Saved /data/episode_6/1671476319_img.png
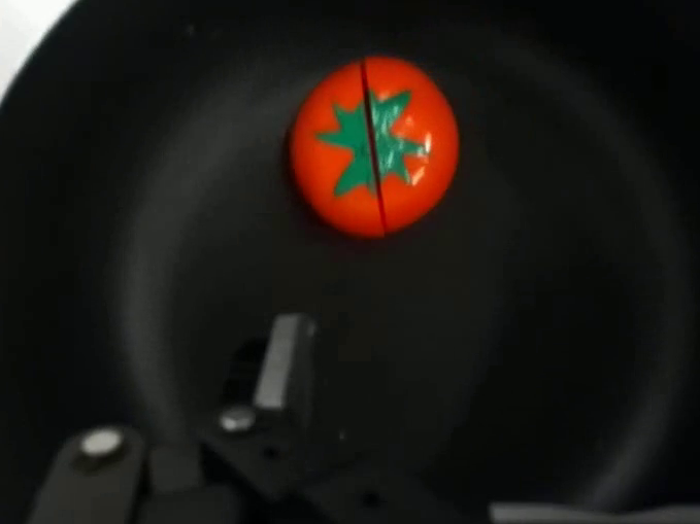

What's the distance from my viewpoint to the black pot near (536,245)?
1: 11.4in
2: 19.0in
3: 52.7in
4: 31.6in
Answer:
1
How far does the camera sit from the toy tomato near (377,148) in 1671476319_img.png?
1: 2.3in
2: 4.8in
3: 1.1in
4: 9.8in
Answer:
4
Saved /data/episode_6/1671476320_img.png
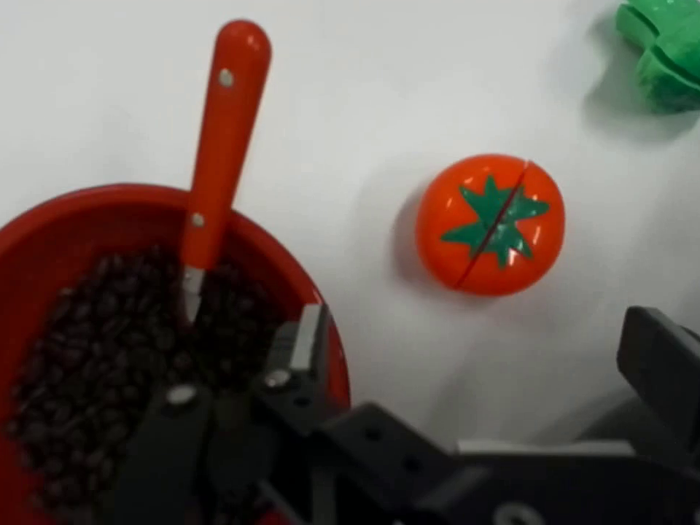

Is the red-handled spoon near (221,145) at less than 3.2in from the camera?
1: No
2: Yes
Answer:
1
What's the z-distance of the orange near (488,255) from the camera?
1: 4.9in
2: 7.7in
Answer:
2
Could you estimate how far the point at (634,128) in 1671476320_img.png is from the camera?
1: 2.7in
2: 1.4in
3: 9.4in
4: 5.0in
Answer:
3
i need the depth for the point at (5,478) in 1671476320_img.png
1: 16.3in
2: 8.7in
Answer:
2
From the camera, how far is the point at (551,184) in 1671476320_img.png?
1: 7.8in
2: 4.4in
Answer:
1
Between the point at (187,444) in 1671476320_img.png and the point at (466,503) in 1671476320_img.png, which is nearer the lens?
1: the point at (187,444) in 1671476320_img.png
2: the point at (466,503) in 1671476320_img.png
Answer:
2
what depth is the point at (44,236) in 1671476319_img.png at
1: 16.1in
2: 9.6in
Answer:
2
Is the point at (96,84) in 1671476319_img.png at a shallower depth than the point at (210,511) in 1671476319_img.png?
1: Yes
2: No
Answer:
2
